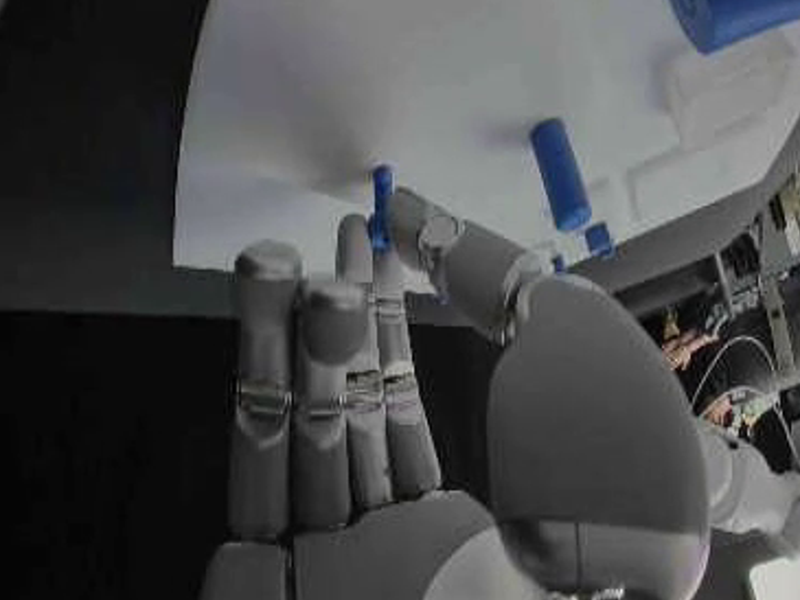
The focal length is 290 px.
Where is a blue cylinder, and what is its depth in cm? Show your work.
Location: (555, 160)
Opposite edges: (544, 120), (577, 229)
Span in the image = sqrt((577 - 544)^2 + (229 - 120)^2) = 114 px
Real span ≈ 4.0 cm
Distance from the camera = focal length * real span / span in the image = 290 * 4.0 / 114 = 10.2 cm
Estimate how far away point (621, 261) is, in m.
0.404
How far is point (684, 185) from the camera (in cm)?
19.0
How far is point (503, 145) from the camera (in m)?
0.136
